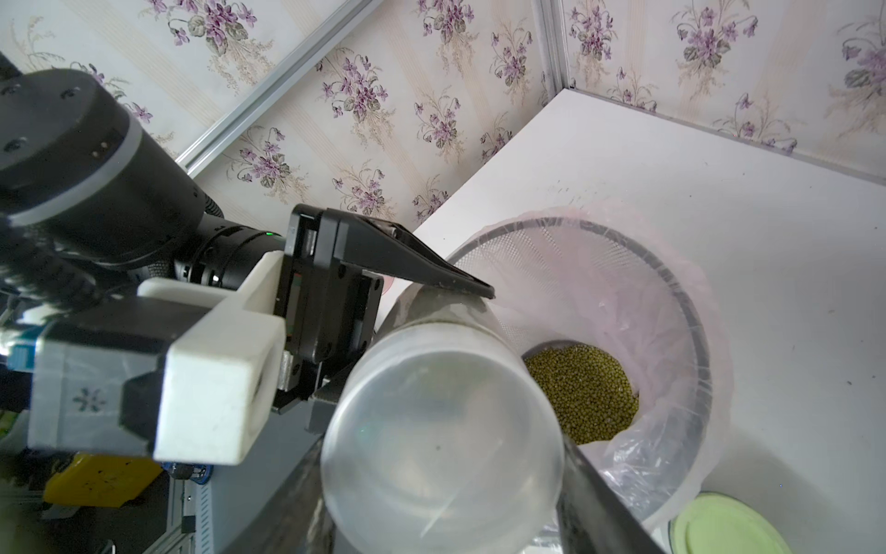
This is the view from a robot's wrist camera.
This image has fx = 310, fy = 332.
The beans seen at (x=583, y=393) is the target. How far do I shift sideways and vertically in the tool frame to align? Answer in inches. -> The gripper should go 7.3 in right and 9.4 in down.
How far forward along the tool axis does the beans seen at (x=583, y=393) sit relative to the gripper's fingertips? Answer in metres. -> About 0.255 m.
